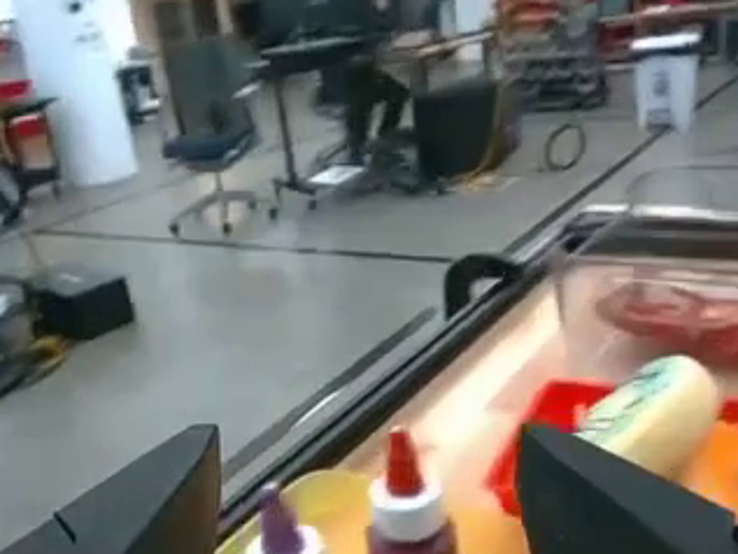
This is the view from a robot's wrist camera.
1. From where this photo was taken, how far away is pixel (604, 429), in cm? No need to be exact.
34 cm.
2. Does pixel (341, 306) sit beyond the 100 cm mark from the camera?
Yes.
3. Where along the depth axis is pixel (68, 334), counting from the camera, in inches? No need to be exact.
121 in.
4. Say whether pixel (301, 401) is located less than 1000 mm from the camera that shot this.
No.
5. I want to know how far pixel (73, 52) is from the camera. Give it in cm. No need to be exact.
562 cm.
